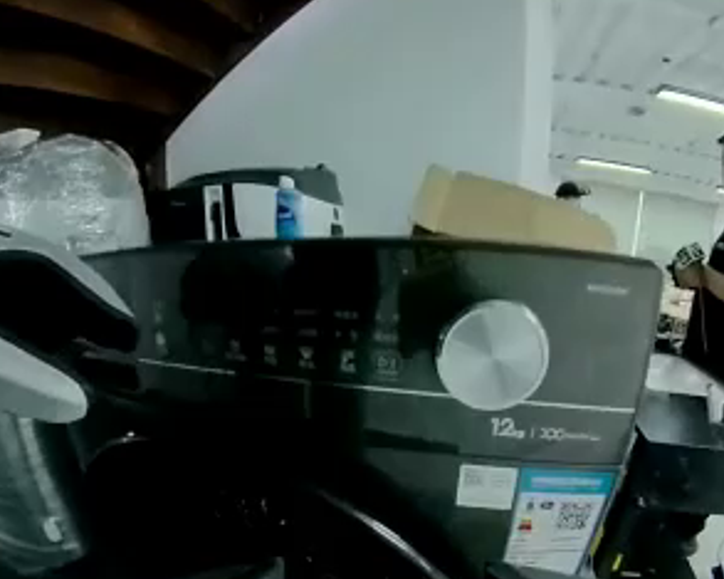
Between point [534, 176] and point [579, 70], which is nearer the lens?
point [534, 176]

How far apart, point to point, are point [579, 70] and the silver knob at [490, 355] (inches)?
152.0 inches

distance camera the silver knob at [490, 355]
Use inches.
7.9 inches

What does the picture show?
A dark washing machine with a silver dial stands in a room, with a blue bottle and an open cardboard box behind its top edge and people in the background.

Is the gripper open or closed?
It's hard to tell, as only part of what looks like the gripper is visible at the left edge.

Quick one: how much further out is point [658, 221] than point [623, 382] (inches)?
182.0 inches

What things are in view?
Washing machine, bottle, cardboard box, plastic-wrapped bundle, gripper parts, people

